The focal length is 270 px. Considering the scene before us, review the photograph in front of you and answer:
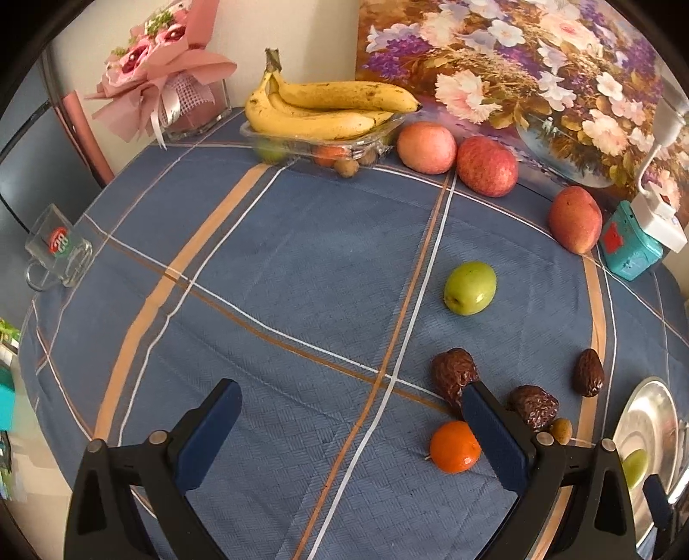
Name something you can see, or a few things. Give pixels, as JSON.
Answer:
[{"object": "glass mug", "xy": [58, 245]}, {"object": "pink bouquet", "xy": [168, 82]}]

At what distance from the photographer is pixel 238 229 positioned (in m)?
0.251

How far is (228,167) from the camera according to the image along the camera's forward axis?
30.7 centimetres

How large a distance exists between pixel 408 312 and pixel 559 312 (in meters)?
0.156

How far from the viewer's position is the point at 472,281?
0.184 m

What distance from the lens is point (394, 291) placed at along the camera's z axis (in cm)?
21.5

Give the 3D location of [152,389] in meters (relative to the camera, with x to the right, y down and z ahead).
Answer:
(-0.173, 0.077, 0.177)

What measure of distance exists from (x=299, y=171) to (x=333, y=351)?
222 mm

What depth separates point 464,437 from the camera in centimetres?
14.0

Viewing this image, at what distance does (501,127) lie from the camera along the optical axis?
242 millimetres

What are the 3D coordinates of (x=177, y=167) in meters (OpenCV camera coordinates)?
(-0.281, -0.221, 0.325)

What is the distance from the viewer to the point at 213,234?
0.818 ft

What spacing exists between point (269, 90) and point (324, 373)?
34.3 cm

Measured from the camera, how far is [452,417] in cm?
17.0

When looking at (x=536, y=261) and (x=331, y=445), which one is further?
(x=536, y=261)

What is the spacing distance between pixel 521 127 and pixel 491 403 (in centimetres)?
34.2

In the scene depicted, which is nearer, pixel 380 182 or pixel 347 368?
pixel 347 368

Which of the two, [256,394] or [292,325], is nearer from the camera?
[256,394]
